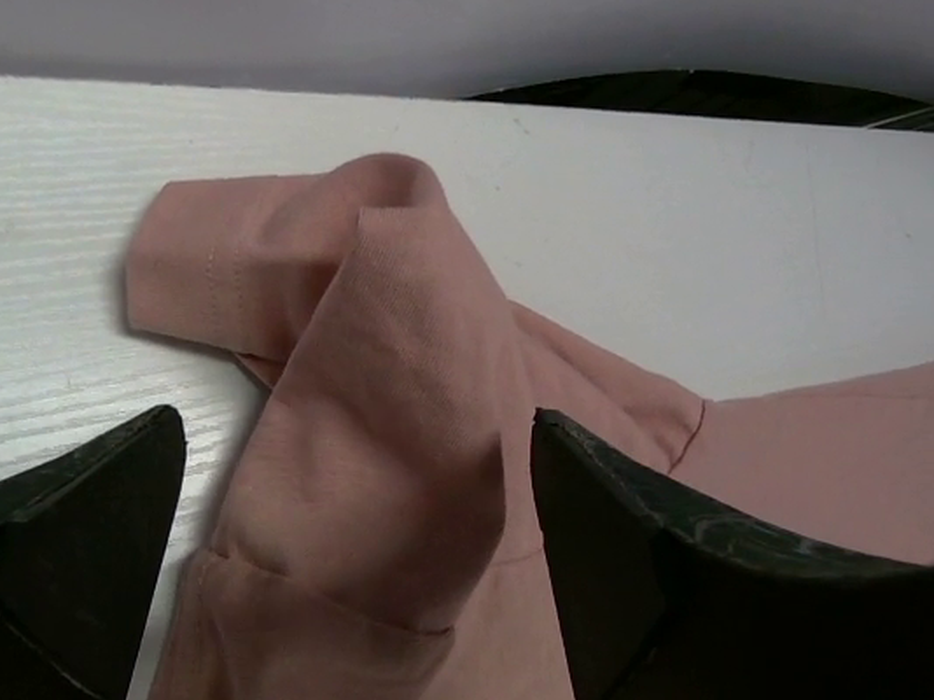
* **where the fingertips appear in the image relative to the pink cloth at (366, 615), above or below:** above
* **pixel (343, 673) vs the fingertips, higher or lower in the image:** lower
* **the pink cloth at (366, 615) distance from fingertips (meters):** 0.041
